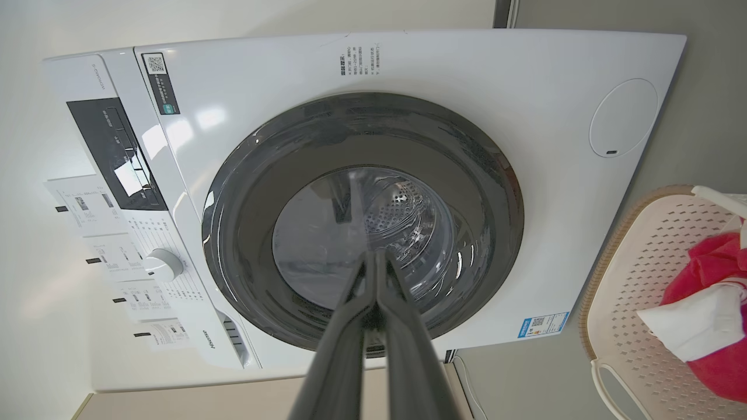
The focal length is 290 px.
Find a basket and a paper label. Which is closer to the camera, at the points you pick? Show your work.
Basket: pixel (683, 214), depth: about 30.6 cm
Paper label: pixel (538, 325), depth: about 60.5 cm
Compare the depths: 30.6 < 60.5
Closer: basket
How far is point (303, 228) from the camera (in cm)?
46.6
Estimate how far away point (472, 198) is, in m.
0.40
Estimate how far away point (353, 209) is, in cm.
47.0
